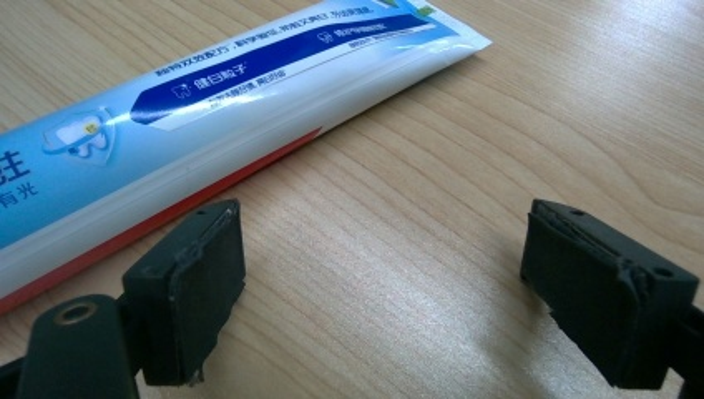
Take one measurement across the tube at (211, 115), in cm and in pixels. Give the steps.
Physical span ~ 3.7 cm
Endpoints: (181, 60), (245, 177)
Span in the image = sqrt((245 - 181)**2 + (177 - 60)**2) = 133 px
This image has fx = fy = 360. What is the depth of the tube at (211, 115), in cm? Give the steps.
Depth = focal length * physical span / span in the image = 360 * 3.7 / 133 = 10.0 cm
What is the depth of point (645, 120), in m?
0.129
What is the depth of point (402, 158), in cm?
12.3
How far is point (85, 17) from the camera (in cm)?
16.1
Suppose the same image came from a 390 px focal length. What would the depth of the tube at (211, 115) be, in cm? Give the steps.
Depth = focal length * physical span / span in the image = 390 * 3.7 / 133 = 10.8 cm
